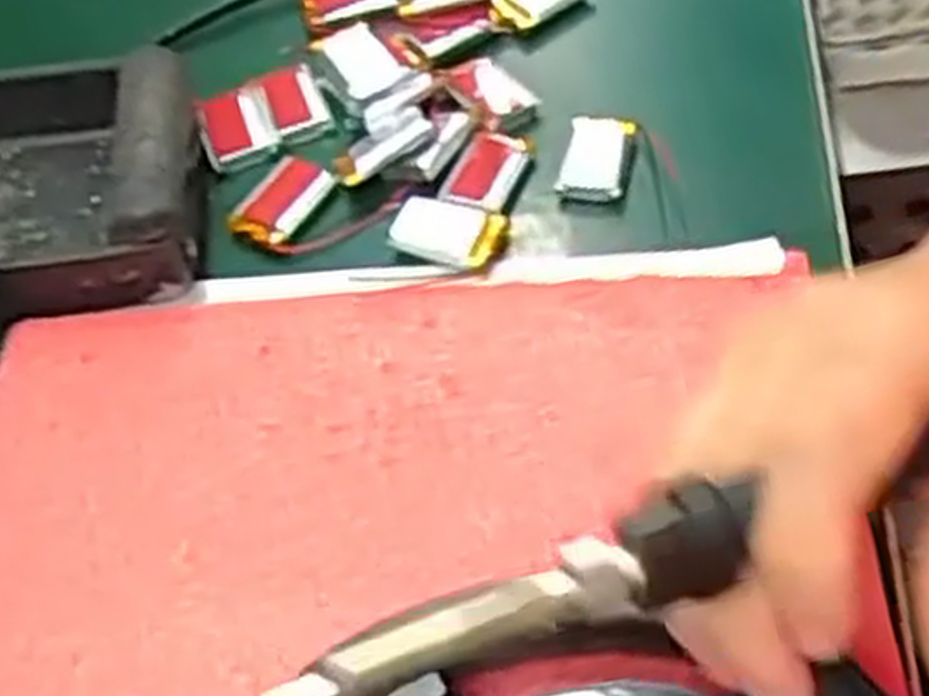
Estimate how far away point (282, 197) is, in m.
0.419
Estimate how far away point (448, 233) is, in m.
0.404
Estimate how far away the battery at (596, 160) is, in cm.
42.5
